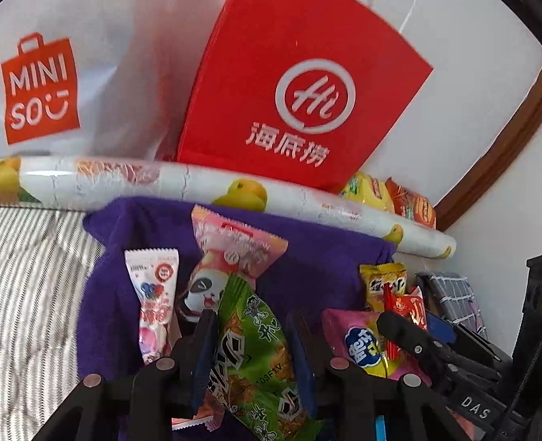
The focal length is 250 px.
How much distance separates the camera from the purple cloth at (316, 264)? Give it in cm. Tell me briefly.
27.9 cm.
For the spot at pixel (93, 338) and the spot at pixel (81, 139), which is farther from the camera? Answer in a sentence.
The spot at pixel (81, 139) is the more distant one.
Which object has the greater depth, the spot at pixel (458, 244) or the green snack packet at (255, 360)? Answer in a sentence.
I'd go with the spot at pixel (458, 244).
Distance of the spot at pixel (149, 140) from the lens? Give it in cm. Answer in a sentence.
It's roughly 23.3 cm from the lens.
distance camera the spot at pixel (226, 187)
Give it in cm. Answer in a sentence.
It's 22.4 cm away.
What's the distance from my viewpoint to the spot at pixel (220, 269)? Give it in cm. Tell me briefly.
16.1 cm.
The spot at pixel (93, 338) to the purple cloth at (316, 264), how far? Give it in cm. Tell me briefly.
roughly 23.5 cm
how far away is the spot at pixel (108, 111) from the camera in this shot
Give it in cm. Tell me briefly.
16.5 cm or so.
